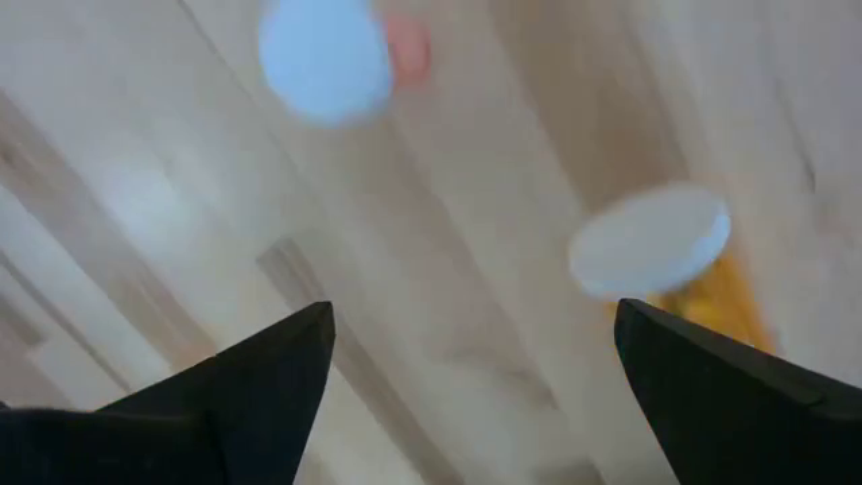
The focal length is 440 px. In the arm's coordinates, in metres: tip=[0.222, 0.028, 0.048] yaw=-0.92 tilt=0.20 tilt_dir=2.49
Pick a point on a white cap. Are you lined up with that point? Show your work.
White cap: pixel (648, 244)
Going straight down, the gripper lands at: (492, 230)
Gap right in the picture ~ 0.051 m
Gap up in the picture ~ 0.003 m
Picture right, in the arm's axes = (cos(yaw), sin(yaw)) = (cos(-0.92), sin(-0.92)) = (0.606, -0.796)
Picture up, in the arm's axes = (-sin(yaw), cos(yaw)) = (0.796, 0.606)
Move = gap right * picture right + gap up * picture up = 0.051 * (0.606, -0.796) + 0.003 * (0.796, 0.606) = (0.033, -0.039) m
Goal = tip + move = (0.222, 0.028) + (0.033, -0.039) = (0.255, -0.011) m
Length of the move = sqrt(0.033**2 + (-0.039)**2) = 0.051 m
Lined up (within 0.02 m)? 0.051 >= 0.02, so no
